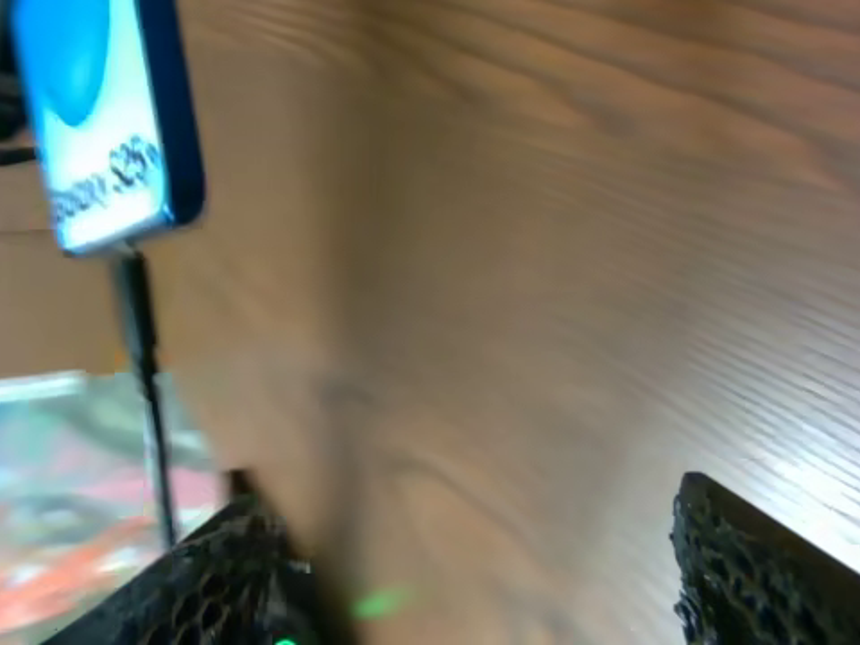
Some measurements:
distance gripper fingertips→the phone at x=103, y=68?
1. 53 mm
2. 112 mm

2

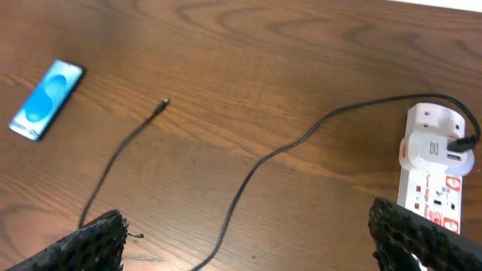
distance gripper fingertips→the power strip at x=429, y=191?
1. 320 mm
2. 228 mm

1

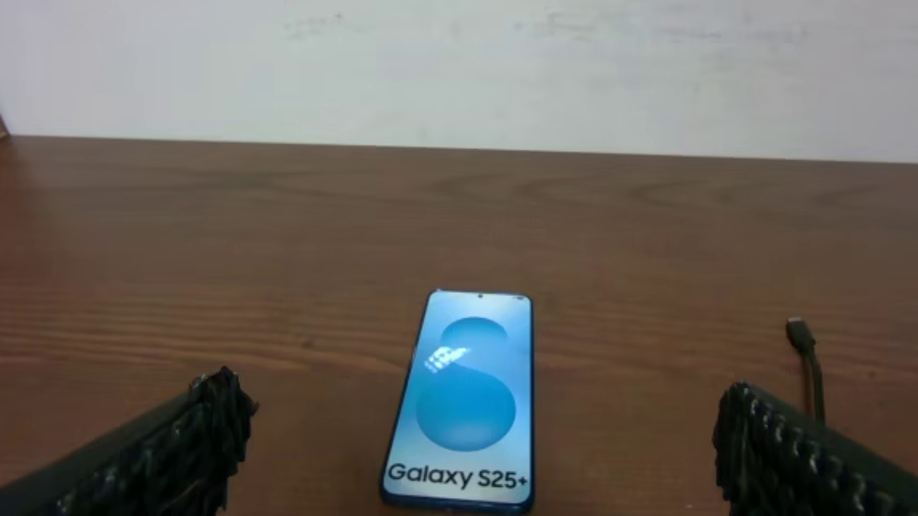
distance gripper fingertips→the phone at x=458, y=465?
1. 272 mm
2. 181 mm
3. 410 mm

2

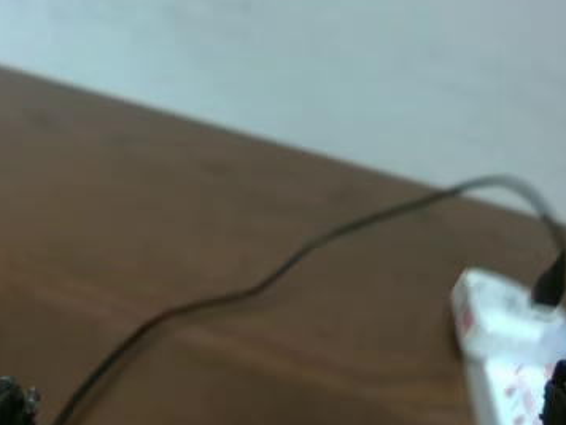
distance gripper fingertips→the white power strip at x=515, y=335?
1. 278 mm
2. 920 mm
3. 506 mm
4. 153 mm

1

